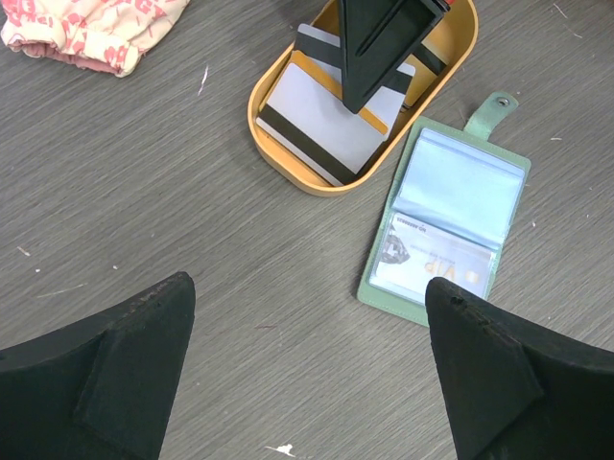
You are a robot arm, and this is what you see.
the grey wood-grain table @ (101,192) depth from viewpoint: 32 cm
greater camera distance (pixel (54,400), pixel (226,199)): pixel (226,199)
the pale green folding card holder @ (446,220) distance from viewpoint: 32 cm
